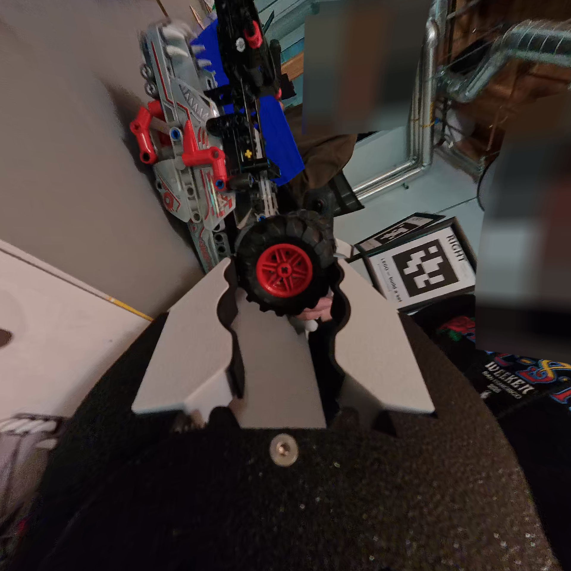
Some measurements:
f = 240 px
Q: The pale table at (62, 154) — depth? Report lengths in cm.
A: Roughly 11.0 centimeters from the viewpoint.
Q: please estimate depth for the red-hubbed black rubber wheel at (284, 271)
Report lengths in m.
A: Depth: 0.132 meters.
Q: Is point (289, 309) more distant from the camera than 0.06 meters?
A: Yep.
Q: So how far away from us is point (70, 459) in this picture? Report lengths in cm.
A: The camera is 5.2 centimeters from point (70, 459).
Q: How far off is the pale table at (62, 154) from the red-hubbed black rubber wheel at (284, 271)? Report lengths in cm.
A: Approximately 11.7 centimeters.
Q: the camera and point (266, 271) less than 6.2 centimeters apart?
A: Nope.
